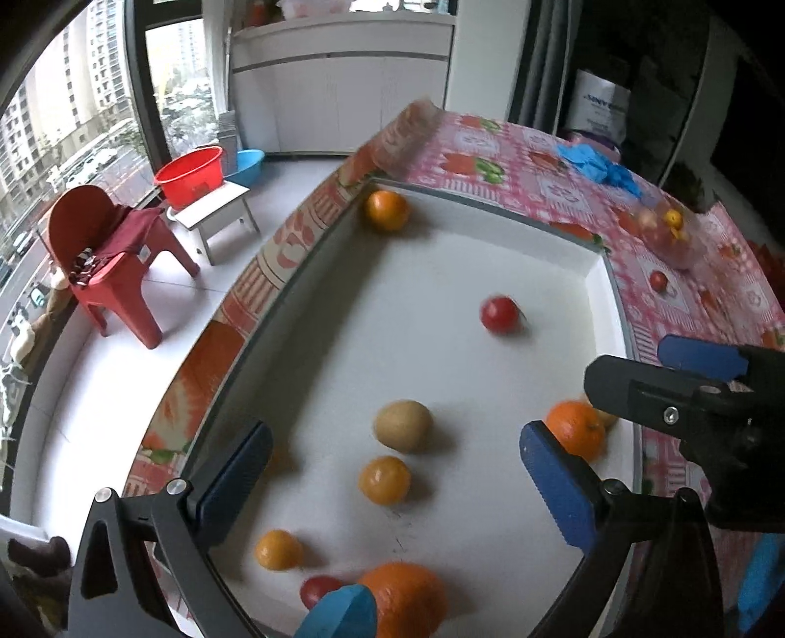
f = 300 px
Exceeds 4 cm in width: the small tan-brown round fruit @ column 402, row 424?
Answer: no
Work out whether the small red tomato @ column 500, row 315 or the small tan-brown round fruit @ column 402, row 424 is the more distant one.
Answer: The small red tomato is further.
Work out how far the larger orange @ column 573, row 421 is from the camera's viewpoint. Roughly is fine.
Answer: Close to 13 cm.
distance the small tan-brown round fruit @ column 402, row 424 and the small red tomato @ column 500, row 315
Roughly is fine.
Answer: About 9 cm.
